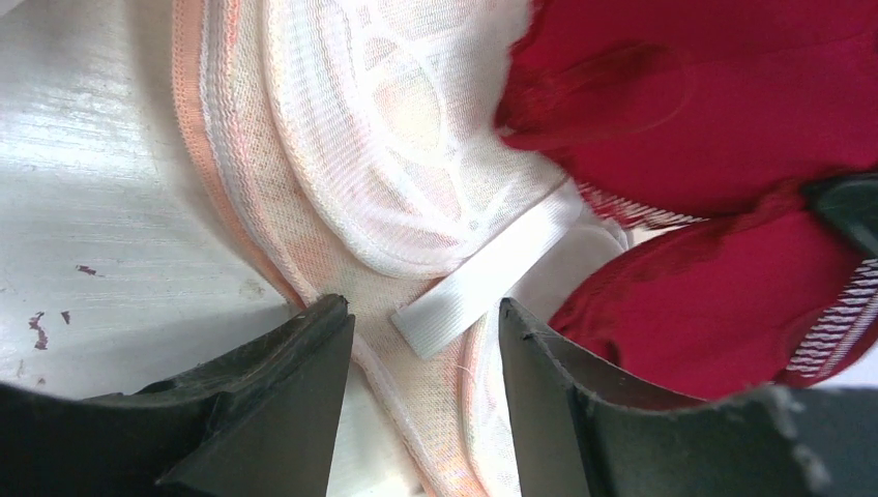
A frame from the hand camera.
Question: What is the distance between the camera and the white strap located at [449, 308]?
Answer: around 17.8 cm

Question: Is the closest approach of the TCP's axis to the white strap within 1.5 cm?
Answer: no

